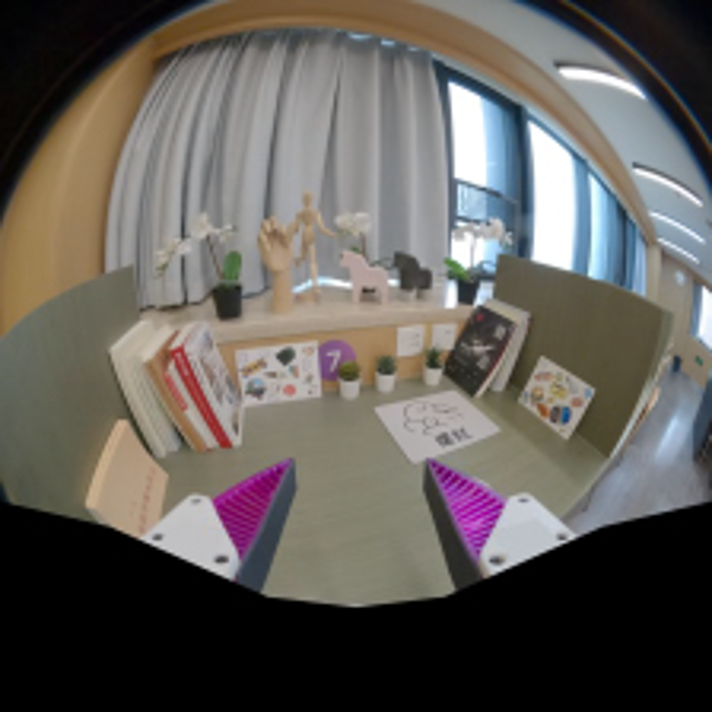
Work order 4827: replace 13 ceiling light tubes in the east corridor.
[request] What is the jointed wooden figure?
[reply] An artist's mannequin
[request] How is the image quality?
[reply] The image is brightly lit but a little soft, with strong fisheye distortion and black edges.
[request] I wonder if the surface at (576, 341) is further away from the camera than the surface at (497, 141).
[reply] no
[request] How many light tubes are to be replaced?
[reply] The work order calls for 13 light tubes to be replaced.
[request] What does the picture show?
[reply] A wide-angle view of a desk by a curtained window, with books, small potted plants, printed sheets and a shelf of ornaments, and two gripper fingers in the foreground.
